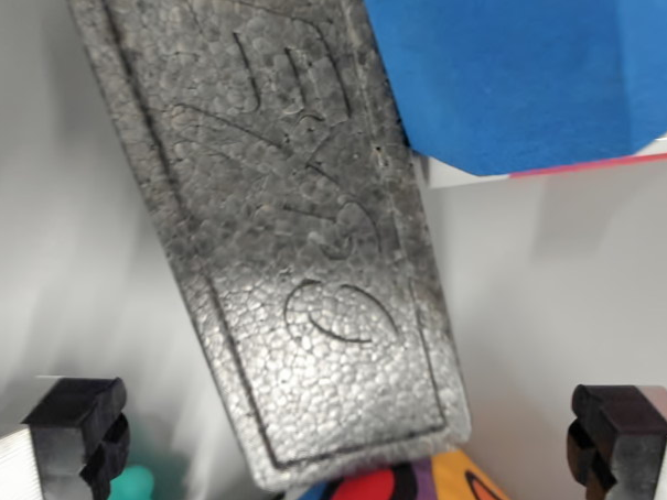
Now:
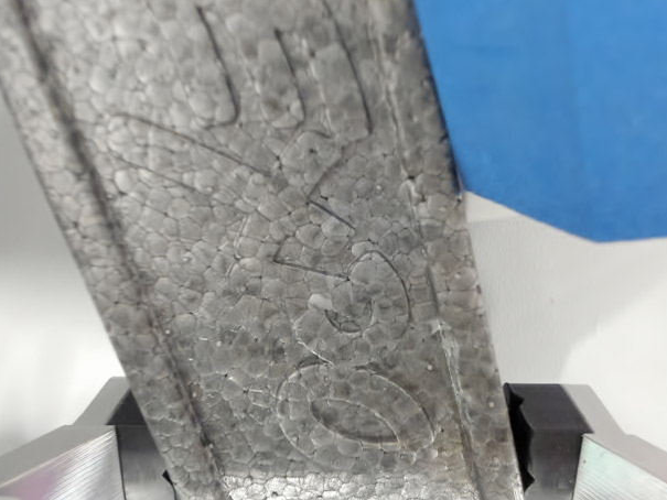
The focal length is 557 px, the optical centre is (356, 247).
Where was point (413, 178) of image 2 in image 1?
[379, 149]
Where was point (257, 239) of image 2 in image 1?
[272, 192]
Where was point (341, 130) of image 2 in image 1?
[329, 115]
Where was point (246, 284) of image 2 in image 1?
[264, 225]
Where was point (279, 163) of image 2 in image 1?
[287, 138]
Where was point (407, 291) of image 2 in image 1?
[377, 229]
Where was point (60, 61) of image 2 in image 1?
[139, 68]
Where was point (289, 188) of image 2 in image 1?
[294, 156]
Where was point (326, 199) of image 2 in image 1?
[320, 164]
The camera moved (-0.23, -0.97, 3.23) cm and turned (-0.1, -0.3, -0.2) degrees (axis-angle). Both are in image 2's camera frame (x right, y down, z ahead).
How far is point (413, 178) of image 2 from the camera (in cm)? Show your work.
Match in image 1: (379, 149)
Lens distortion: small
With the camera's turn undone = (379, 149) rotated by (0.1, 0.3, 0.2) degrees = (382, 148)
Shift in x = 382 - 413 = -31 px
Pixels from centre = 382 - 356 = 26 px
Depth = (focal length * move right - pixels from centre * move ahead) / shift = (557 * (-0.23) - 26 * 3.23) / (-31) = (-128.11 - 83.98) / (-31) = -212.09 / (-31) = 6.8 cm
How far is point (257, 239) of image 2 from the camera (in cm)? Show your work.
Match in image 1: (272, 192)
Lens distortion: small
With the camera's turn undone = (272, 192) rotated by (0.1, 0.3, 0.2) degrees = (275, 191)
Shift in y = 191 - 239 = -48 px
Pixels from centre = 191 - 247 = -56 px
Depth = (focal length * move down - pixels from centre * move ahead) / shift = (557 * (-0.97) - (-56) * 3.23) / (-48) = (-540.29 - (-180.88)) / (-48) = -359.41 / (-48) = 7.5 cm
